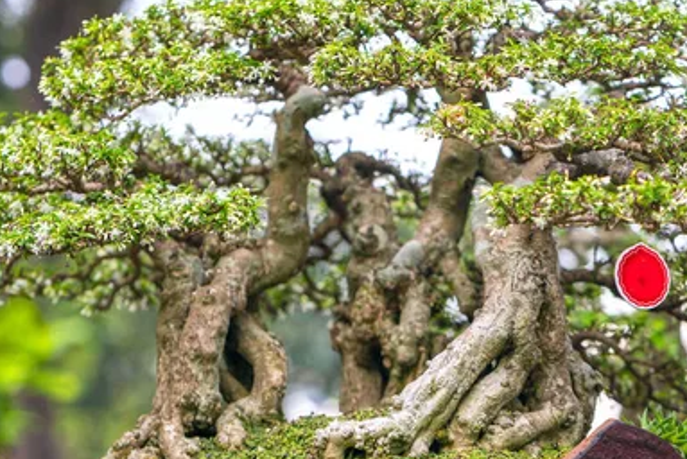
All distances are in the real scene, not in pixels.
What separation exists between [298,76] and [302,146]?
48 cm

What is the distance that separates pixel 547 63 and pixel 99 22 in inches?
110

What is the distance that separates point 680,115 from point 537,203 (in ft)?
3.35

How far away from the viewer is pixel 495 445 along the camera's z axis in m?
6.55

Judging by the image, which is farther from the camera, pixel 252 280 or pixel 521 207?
pixel 252 280

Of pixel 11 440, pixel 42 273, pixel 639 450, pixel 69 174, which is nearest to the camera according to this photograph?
pixel 11 440

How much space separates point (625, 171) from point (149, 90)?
9.14ft

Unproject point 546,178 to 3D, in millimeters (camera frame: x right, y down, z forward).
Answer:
(1085, -273, 6479)

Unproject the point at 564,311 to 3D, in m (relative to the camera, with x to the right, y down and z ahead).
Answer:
(1.31, 0.48, 7.18)

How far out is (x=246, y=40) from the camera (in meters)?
7.24

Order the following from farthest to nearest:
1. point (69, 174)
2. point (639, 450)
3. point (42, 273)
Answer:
point (42, 273), point (69, 174), point (639, 450)

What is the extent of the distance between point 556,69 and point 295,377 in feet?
55.5

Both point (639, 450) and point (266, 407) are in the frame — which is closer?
point (639, 450)

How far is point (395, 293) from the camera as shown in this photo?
7.58 metres

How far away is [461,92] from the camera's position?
705 cm

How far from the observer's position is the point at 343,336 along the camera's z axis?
7.73 metres

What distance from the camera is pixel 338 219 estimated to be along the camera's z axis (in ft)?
28.0

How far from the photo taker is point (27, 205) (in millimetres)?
7107

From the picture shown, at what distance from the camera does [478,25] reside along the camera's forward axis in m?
7.01

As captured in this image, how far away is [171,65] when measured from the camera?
7190 millimetres

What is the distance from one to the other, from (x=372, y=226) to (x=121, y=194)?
1712 millimetres

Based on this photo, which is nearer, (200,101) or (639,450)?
(639,450)

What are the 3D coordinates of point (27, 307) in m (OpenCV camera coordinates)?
(-0.69, 0.17, 2.72)
